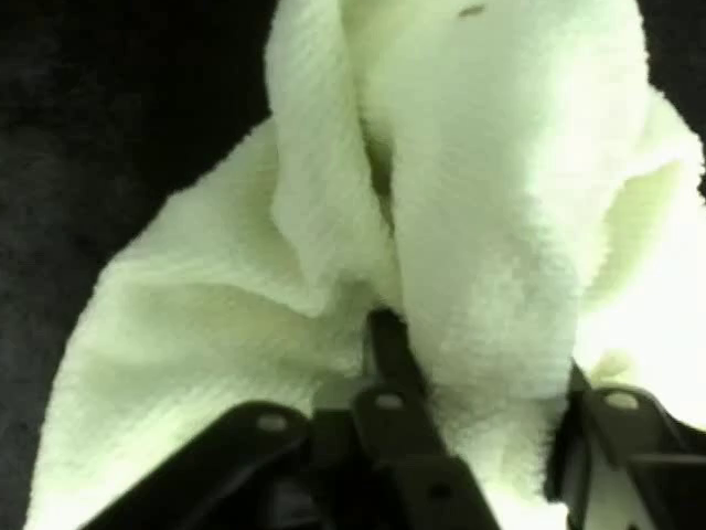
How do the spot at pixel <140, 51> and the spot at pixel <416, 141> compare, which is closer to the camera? spot at pixel <416, 141>
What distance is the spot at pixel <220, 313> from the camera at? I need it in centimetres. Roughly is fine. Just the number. 15
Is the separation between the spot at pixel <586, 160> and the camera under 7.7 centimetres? no
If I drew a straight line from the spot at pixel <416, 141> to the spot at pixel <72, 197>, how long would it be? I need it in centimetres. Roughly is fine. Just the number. 8
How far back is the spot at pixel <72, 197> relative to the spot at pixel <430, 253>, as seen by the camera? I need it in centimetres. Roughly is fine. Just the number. 3
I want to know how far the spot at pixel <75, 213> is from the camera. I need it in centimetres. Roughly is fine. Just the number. 17
